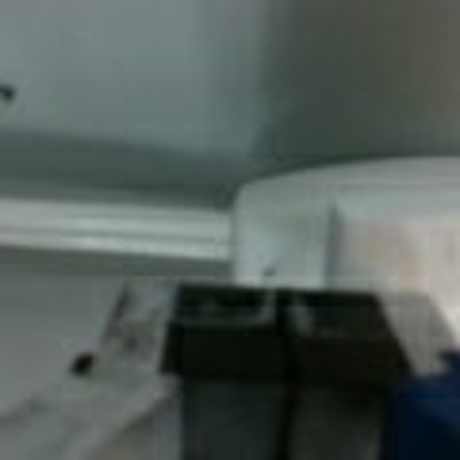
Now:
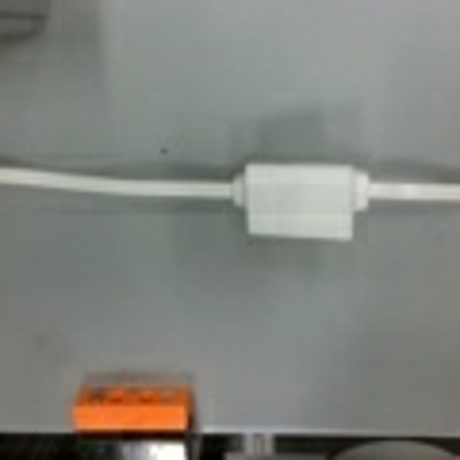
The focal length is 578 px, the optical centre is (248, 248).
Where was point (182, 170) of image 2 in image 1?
[74, 159]
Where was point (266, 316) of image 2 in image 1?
out of view
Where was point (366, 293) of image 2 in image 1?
out of view
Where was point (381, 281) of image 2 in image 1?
out of view
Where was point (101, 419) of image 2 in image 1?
out of view
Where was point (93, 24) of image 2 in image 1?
out of view
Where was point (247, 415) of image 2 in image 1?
out of view
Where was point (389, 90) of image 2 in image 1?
out of view
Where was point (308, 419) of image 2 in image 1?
out of view
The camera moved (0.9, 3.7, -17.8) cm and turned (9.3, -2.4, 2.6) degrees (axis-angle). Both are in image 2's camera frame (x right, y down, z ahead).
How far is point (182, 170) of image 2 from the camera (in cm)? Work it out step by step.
Same point in image 1: (74, 159)
Lens distortion: small
With the camera's turn undone = (74, 159) rotated by (-9.3, 2.4, -2.6) degrees = (100, 261)
Parallax in y = 261 − 170 = 91 px
Pixels from centre = 261 − 248 = 13 px
Depth = (focal length × move down − pixels from centre × move ahead) ÷ parallax = (578 × 3.7 − 13 × (-17.8)) ÷ 91 = (2138.6 − (-231.4)) ÷ 91 = 2370 ÷ 91 = 26.0 cm
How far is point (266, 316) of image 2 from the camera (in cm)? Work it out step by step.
Same point in image 1: out of view, so can't triangulate
Depth by eye ≈ 28.2 cm
